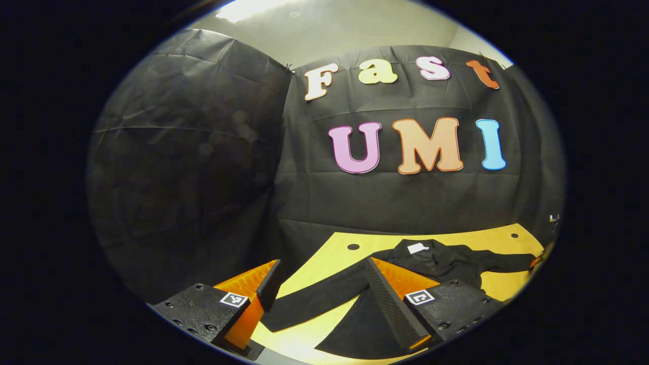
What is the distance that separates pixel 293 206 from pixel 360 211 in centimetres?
43.2

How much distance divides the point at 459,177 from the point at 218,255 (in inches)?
44.01

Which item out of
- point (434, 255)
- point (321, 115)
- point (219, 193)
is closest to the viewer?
point (434, 255)

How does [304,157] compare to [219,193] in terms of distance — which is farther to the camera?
[304,157]

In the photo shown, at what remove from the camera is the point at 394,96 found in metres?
0.651

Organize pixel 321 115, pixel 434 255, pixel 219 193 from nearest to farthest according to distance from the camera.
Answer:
pixel 434 255, pixel 219 193, pixel 321 115

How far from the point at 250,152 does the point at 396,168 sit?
718 millimetres

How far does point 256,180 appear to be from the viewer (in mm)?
785

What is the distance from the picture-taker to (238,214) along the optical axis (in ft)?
2.140

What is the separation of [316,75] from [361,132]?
2.064 ft

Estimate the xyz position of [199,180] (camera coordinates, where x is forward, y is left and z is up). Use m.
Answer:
(0.472, 0.472, 0.020)

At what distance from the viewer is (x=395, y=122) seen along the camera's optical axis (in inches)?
26.33

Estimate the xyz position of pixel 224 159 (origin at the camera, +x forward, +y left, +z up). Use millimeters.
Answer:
(590, 431, 125)

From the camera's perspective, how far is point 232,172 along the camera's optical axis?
63.4 cm

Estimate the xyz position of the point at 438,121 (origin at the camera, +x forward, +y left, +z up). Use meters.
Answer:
(0.548, -0.525, 0.329)

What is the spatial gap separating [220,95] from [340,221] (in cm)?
96.7

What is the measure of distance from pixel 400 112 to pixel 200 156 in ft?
2.988

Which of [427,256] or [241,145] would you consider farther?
[241,145]

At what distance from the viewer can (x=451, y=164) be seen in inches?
21.83

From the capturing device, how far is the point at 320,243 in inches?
36.94

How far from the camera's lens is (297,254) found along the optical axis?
1036 mm

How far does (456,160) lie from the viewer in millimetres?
540

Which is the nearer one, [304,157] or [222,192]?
[222,192]
